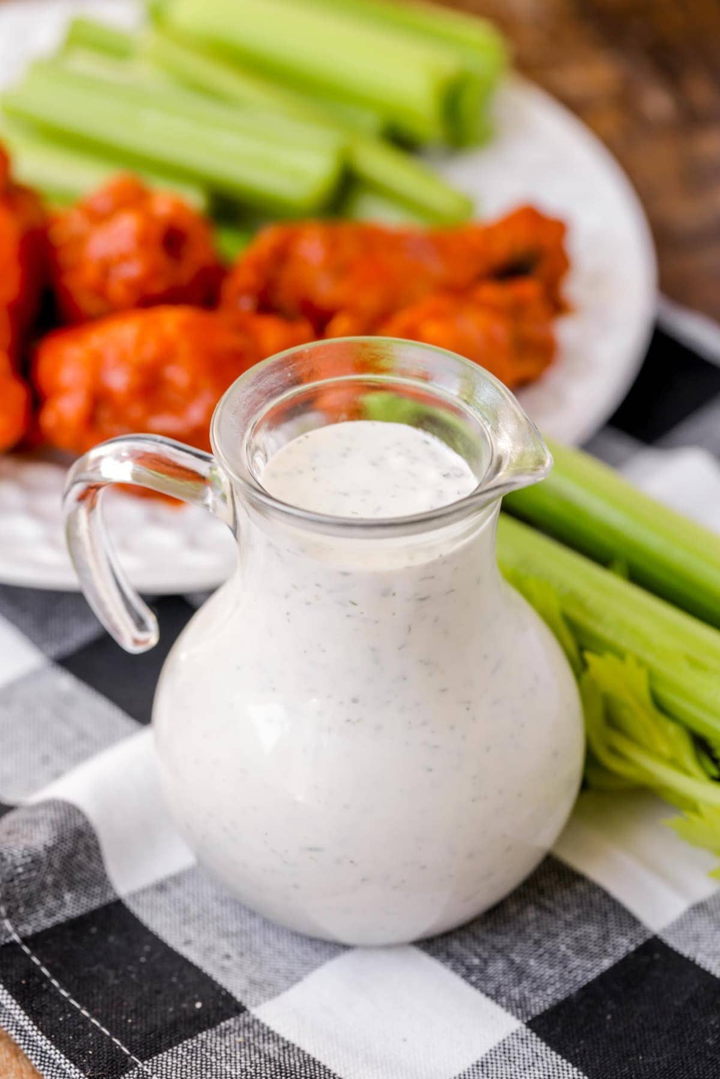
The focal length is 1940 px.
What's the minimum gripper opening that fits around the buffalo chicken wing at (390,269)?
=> Approximately 2.8 centimetres.
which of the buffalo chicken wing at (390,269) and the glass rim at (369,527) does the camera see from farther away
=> The buffalo chicken wing is the more distant one.
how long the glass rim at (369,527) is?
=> 5.4 centimetres, roughly.
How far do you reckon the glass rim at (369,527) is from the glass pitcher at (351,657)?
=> About 3.3 centimetres, straight-line.
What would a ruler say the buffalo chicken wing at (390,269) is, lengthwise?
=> My estimate is 9.3 centimetres.
